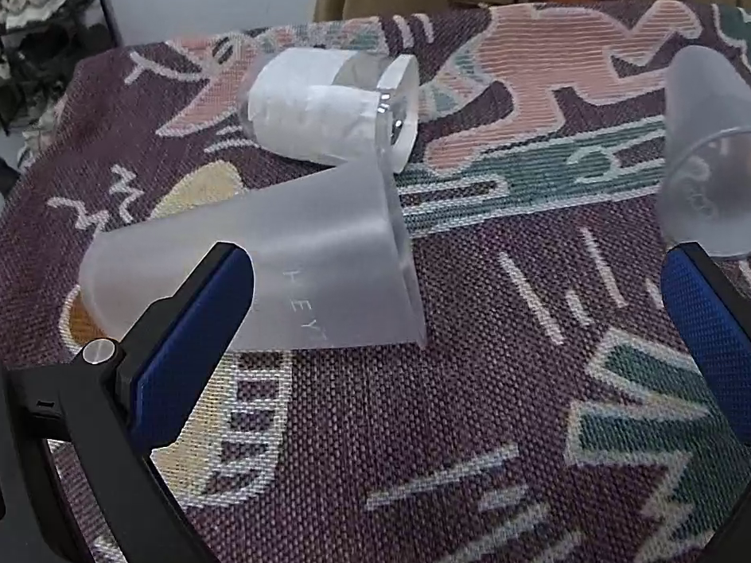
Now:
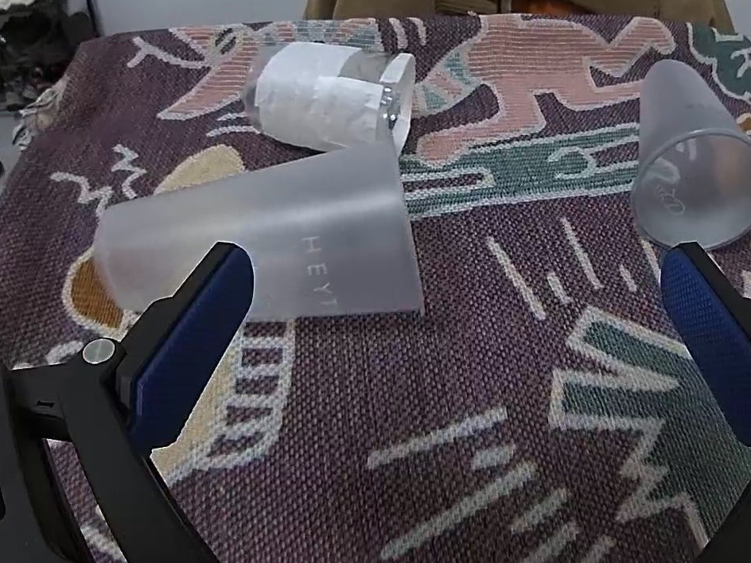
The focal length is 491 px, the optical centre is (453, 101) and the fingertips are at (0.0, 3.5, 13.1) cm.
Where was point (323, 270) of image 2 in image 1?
[307, 306]
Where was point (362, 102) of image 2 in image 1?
[358, 112]
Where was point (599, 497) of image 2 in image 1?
[617, 539]
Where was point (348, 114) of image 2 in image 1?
[344, 124]
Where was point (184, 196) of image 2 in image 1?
[174, 222]
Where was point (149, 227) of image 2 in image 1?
[139, 256]
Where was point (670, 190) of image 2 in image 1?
[699, 190]
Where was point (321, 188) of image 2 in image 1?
[311, 210]
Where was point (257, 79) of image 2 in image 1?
[249, 91]
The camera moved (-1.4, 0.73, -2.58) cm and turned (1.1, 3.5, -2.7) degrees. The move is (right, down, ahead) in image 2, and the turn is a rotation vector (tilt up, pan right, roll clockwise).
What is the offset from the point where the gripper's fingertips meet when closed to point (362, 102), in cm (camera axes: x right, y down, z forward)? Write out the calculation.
Same point in image 1: (358, 112)
Lens distortion: small
With the camera's turn undone = (358, 112) rotated by (-1.1, -3.5, 2.7) degrees = (326, 116)
Shift in x = 326 - 362 = -36 px
Pixels from centre = 326 - 453 = -127 px
Depth = (focal length * move right - pixels from centre * move ahead) / shift = (491 * (-1.4) - (-127) * (-2.58)) / (-36) = (-687.4 - 327.66) / (-36) = -1015.06 / (-36) = 28.2 cm
Right of the camera = (x - centre x) * depth / focal length = (362 - 453) * 28.2 / 491 = -5.2 cm
Down from the camera = (y - centre y) * depth / focal length = (102 - 101) * 28.2 / 491 = 0.1 cm
Offset = (right, down, depth) - fingertips = (-5.2, 0.1, 28.2) - (0.0, 3.5, 13.1) = (-5.2, -3.4, 15.1) cm
If I closed now, would that point be between the fingertips? no
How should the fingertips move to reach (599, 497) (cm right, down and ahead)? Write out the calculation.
Same point in image 1: (617, 539)
Lens distortion: too large to triangulate
Depth by eye ~ 15.0 cm
Right of the camera ~ 6.2 cm
Down from the camera ~ 16.7 cm
Offset = (right, down, depth) - fingertips = (6.2, 16.7, 15.0) - (0.0, 3.5, 13.1) = (6.2, 13.2, 1.9) cm
If I closed now, would that point be between the fingertips? no
